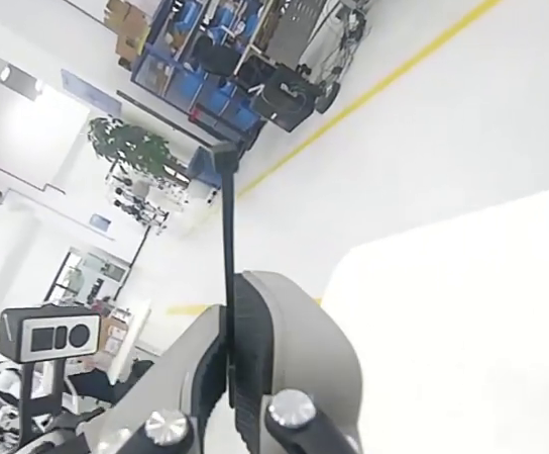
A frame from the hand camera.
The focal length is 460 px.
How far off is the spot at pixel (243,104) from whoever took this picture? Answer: ~544 centimetres
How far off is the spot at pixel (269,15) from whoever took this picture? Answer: ~442 centimetres
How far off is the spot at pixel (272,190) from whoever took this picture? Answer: ~408 centimetres
